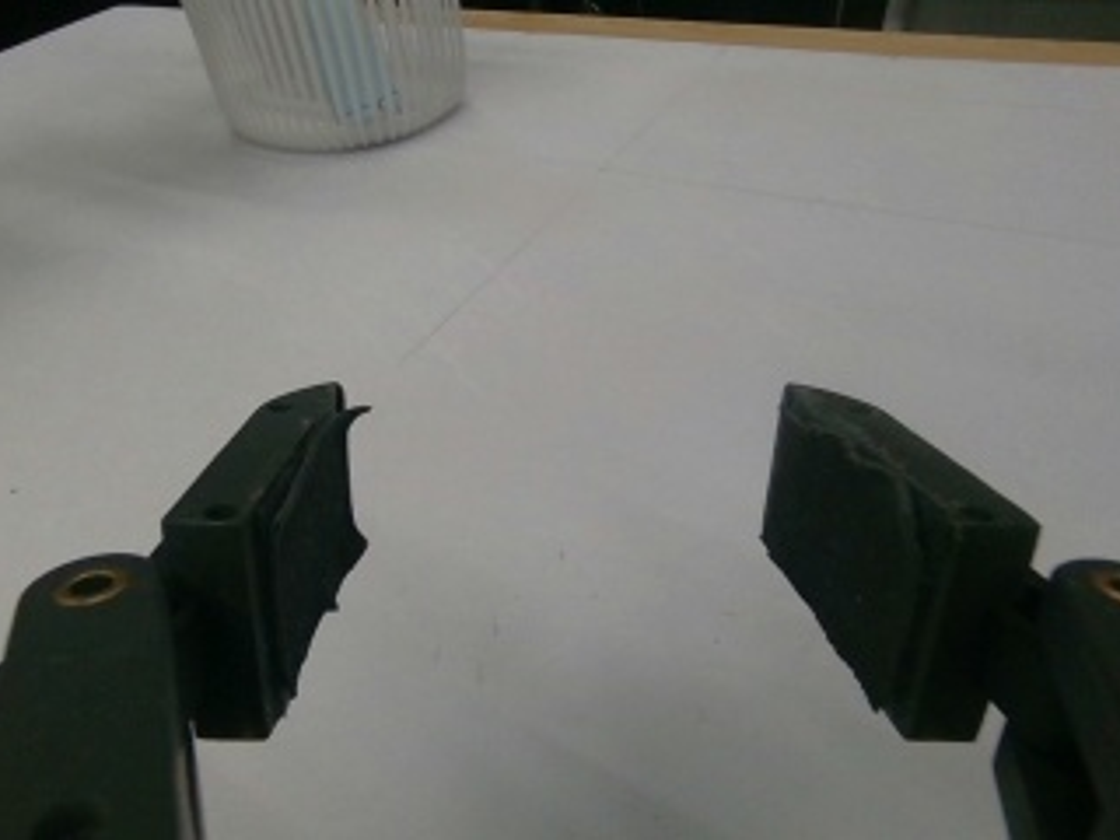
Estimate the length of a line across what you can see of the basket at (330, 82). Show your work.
Physical size ≈ 11.4 cm
Edges: (211, 77), (463, 77)
Size in the image = 463 - 211 = 252 px
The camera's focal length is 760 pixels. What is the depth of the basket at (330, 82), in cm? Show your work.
Depth = focal length · physical size / size in the image = 760 · 11.4 / 252 = 34.4 cm
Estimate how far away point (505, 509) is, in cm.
18.3
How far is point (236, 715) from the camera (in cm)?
7.3
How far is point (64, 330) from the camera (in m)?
0.264
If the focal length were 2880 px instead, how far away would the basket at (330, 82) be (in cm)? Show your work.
Depth = focal length · physical size / size in the image = 2880 · 11.4 / 252 = 130.3 cm
